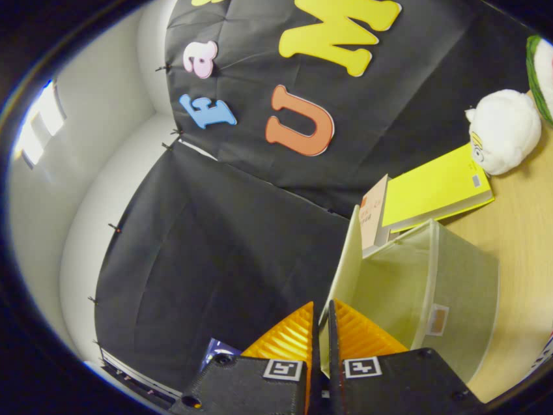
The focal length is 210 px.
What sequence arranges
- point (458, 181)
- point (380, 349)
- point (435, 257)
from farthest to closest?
point (458, 181) > point (435, 257) > point (380, 349)

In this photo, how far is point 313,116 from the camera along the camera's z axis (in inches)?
26.49

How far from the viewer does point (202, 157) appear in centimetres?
122.6

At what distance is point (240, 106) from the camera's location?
79.1 cm

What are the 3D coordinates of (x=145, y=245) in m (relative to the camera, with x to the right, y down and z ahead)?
(-0.776, 0.231, 1.015)

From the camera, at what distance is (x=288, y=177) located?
3.430 ft

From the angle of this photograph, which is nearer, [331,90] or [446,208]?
[446,208]

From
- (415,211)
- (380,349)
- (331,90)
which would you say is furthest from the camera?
(331,90)

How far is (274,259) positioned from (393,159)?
77.0cm

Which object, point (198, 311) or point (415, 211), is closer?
point (415, 211)

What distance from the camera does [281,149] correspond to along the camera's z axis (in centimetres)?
90.0

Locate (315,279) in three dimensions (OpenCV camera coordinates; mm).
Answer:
(186, 419, 1000)

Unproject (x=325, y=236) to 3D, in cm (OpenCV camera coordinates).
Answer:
(25.0, 17.5, 105.8)

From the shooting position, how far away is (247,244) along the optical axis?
1073 mm

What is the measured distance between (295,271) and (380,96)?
0.948m

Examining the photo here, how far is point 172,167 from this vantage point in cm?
120.7

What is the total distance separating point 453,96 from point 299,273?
1065 mm

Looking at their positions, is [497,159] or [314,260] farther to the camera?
[314,260]

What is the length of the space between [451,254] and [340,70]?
0.603 m

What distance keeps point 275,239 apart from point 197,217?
453 mm

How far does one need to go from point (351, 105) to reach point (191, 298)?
1.209 metres

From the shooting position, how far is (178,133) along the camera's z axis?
121.1cm

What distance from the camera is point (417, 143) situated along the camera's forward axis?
1.744 ft
